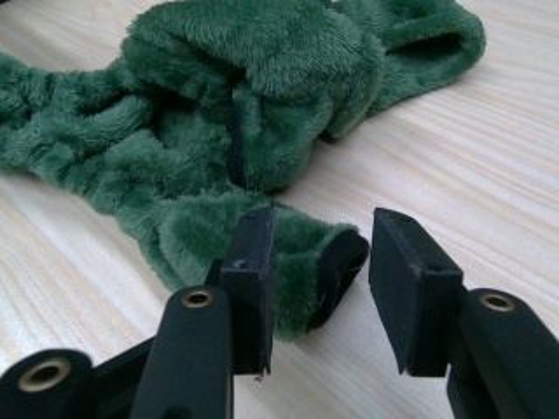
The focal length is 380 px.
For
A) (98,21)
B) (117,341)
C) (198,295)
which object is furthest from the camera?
(98,21)

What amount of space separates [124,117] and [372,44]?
4.77 inches

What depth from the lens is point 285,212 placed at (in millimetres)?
151

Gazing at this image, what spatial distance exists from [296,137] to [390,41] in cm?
10.1

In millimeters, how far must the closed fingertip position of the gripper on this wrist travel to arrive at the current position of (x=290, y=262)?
12

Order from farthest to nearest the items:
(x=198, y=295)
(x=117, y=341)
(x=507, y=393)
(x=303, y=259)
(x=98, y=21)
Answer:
1. (x=98, y=21)
2. (x=117, y=341)
3. (x=303, y=259)
4. (x=198, y=295)
5. (x=507, y=393)

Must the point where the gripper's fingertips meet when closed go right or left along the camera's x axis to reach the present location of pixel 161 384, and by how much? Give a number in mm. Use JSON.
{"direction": "left", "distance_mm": 27}

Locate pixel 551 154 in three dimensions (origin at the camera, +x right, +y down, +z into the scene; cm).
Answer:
(14.2, -2.9, 19.4)

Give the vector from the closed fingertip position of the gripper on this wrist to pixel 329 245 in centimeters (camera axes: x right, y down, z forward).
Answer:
(0.6, 0.5, 1.3)

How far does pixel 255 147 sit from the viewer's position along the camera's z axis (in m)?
0.17

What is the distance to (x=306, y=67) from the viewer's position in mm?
158

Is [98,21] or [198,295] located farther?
[98,21]

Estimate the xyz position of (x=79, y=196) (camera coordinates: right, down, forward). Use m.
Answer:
(-0.103, -0.007, 0.196)

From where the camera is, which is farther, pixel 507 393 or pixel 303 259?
pixel 303 259

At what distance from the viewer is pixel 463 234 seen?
0.17 m

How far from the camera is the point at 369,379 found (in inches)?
5.46

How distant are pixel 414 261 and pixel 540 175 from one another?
0.16 m

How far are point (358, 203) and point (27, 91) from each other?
0.582 ft

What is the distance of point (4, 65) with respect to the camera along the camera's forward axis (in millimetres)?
197

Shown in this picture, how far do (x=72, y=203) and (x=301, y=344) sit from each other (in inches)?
5.31

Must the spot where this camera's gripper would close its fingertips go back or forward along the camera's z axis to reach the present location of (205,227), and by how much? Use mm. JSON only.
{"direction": "forward", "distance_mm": 26}

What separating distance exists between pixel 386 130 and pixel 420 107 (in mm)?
28

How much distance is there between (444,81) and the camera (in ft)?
0.74

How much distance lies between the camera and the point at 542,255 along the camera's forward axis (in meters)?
0.16

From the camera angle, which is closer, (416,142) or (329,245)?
(329,245)

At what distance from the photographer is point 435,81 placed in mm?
225

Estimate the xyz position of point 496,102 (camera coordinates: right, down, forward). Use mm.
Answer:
(128, -63, 219)
